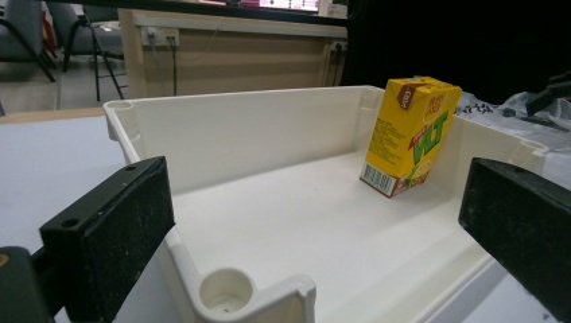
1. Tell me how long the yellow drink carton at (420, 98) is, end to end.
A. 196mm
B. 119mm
B
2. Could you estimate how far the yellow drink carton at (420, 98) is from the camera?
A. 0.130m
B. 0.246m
B
